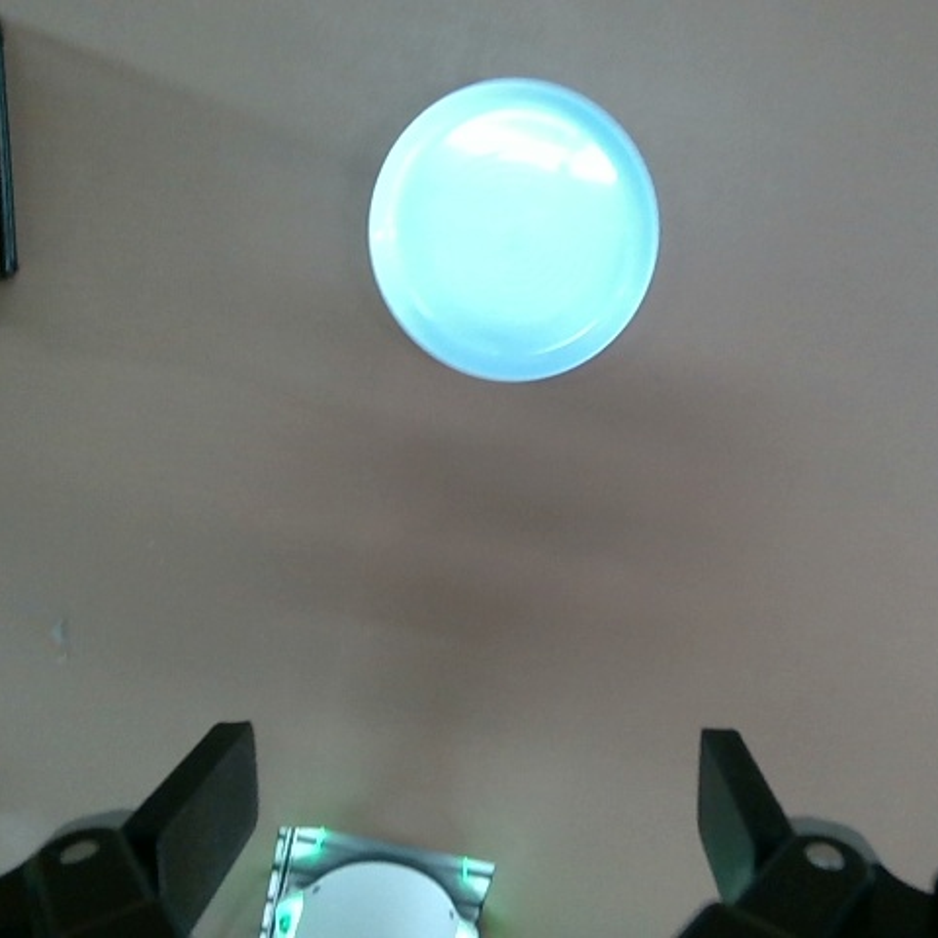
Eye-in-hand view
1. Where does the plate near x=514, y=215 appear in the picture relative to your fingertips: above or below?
Above
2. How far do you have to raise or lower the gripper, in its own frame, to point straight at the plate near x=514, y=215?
0.188 metres up
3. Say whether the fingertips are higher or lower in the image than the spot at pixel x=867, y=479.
Lower
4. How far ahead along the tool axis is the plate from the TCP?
About 0.354 metres
